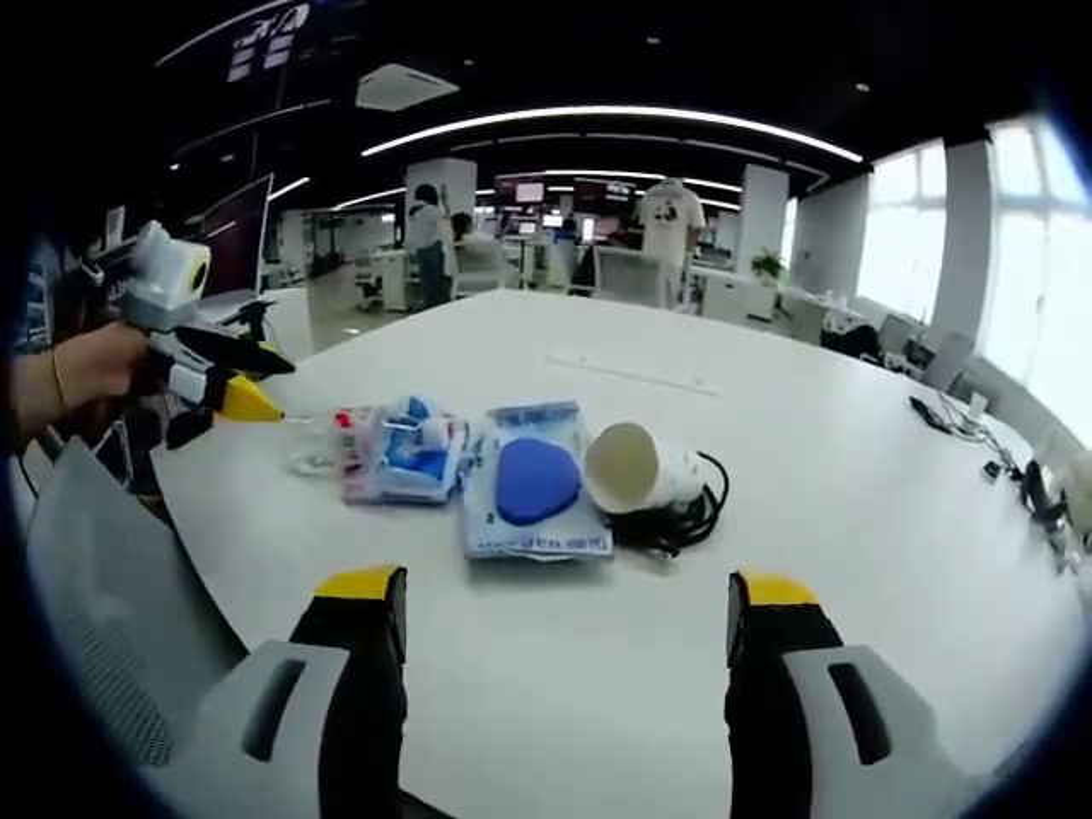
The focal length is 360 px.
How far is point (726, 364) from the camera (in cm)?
66.1
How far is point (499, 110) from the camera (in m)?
3.258
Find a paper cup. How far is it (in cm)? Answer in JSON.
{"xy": [635, 473], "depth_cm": 25.1}
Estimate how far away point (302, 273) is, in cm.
450.0
